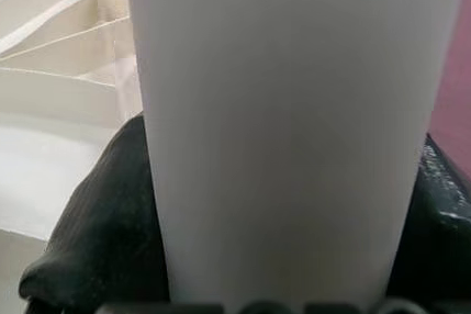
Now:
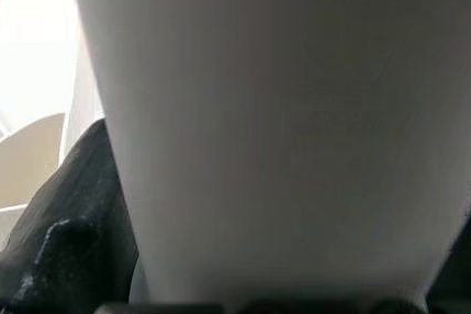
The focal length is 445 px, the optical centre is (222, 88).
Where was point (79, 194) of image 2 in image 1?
on the gripper
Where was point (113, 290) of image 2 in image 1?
on the gripper
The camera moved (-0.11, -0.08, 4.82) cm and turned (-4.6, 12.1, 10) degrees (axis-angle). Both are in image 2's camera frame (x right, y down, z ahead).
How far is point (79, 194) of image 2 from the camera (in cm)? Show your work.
Match in image 1: it moves with the camera, so can't triangulate
Depth by eye ≈ 6.3 cm
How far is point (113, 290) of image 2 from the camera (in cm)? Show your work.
Match in image 1: it moves with the camera, so can't triangulate
Depth by eye ≈ 6.1 cm
